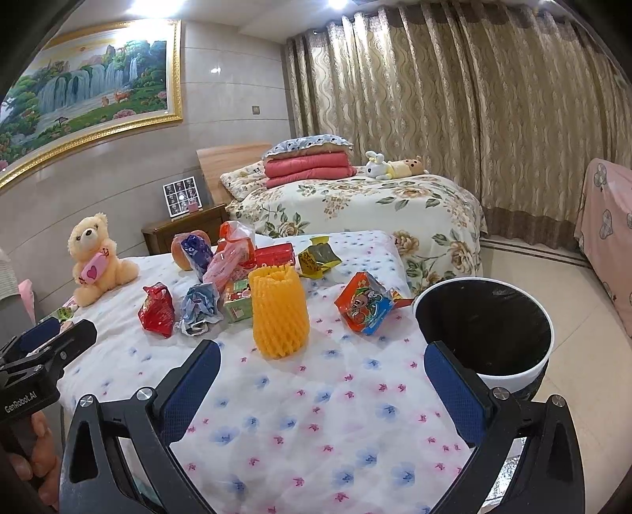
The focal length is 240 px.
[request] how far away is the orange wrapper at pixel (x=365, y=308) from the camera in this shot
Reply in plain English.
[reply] 24.3 centimetres, roughly.
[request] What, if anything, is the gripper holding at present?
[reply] The gripper is not holding anything, as its jaws are open and empty.
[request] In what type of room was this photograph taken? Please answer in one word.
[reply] Bedroom
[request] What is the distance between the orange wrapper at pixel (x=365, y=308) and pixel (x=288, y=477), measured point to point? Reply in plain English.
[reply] Around 17.3 centimetres, point to point.
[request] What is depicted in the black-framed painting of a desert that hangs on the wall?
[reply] The large painting on the wall has a gold frame and depicts waterfalls amid greenery, not a desert.
